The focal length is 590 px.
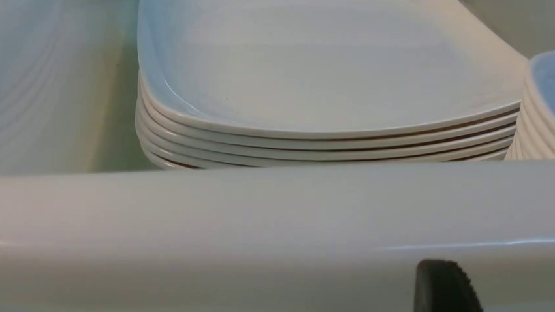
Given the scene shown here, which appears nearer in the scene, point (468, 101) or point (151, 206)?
point (151, 206)

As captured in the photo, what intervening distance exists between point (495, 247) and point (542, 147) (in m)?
0.155

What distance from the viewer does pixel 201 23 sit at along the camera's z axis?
16.37 inches

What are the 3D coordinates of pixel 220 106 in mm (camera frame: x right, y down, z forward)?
(-32, -28, 330)

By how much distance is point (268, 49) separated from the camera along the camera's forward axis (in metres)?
0.394

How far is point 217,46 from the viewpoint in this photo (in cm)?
39.3

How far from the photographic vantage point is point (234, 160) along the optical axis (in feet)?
0.985

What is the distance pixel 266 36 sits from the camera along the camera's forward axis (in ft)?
1.341

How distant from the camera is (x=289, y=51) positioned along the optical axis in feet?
1.289

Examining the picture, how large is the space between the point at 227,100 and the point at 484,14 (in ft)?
0.964

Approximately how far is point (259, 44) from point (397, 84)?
0.100 m

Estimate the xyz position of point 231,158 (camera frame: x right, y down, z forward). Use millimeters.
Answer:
(-23, 1, 300)

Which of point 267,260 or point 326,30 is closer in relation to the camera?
point 267,260

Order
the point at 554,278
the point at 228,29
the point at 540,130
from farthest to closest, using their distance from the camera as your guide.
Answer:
1. the point at 228,29
2. the point at 540,130
3. the point at 554,278

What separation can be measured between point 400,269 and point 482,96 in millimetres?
230

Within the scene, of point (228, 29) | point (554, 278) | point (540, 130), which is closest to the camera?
point (554, 278)

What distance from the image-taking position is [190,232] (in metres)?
0.115

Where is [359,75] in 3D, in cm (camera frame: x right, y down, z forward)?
(5.1, -5.1, 36.7)

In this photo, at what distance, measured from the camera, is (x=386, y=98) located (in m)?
0.342

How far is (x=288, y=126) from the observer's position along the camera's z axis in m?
0.308

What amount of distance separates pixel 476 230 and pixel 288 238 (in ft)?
0.122

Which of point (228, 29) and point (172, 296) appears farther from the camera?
point (228, 29)
